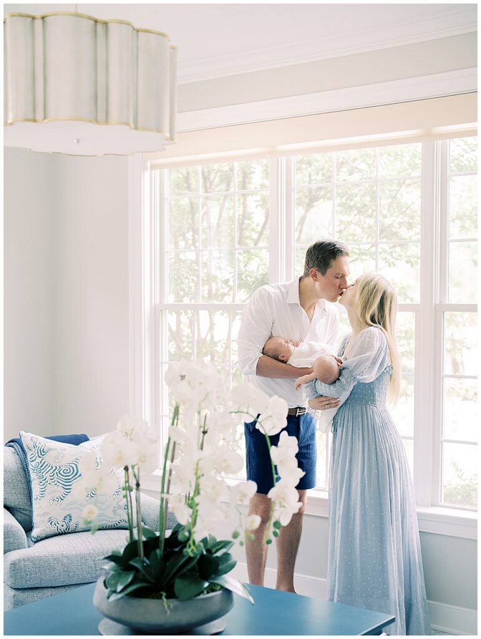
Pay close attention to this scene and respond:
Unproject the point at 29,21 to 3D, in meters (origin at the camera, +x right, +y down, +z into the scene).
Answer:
(-0.60, -0.85, 2.01)

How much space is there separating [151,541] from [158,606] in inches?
7.4

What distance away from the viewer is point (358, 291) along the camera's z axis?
11.0ft

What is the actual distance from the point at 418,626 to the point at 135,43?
9.20 feet

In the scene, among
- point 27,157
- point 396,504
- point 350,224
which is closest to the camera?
point 396,504

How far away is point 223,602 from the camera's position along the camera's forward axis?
186cm

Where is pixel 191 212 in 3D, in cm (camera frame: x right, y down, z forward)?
(-32, -69, 455)

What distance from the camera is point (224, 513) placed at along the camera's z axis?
1735 millimetres

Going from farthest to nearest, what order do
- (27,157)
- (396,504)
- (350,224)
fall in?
1. (27,157)
2. (350,224)
3. (396,504)

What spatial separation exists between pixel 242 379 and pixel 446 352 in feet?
4.08

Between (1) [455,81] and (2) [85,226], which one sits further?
(2) [85,226]

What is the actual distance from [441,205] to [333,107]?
80cm

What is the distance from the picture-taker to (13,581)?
2.97 metres

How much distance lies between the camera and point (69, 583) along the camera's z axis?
304 centimetres

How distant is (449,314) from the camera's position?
3.71 metres

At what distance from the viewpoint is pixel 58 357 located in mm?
4969

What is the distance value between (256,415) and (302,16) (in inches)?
95.1

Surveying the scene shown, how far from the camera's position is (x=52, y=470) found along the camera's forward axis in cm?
336

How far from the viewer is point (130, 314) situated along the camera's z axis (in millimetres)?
4570

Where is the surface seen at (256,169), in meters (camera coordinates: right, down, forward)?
(0.10, -0.91, 4.31)

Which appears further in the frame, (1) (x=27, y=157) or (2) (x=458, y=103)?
(1) (x=27, y=157)

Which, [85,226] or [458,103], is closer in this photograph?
[458,103]

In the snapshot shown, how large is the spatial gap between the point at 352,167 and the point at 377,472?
172 centimetres
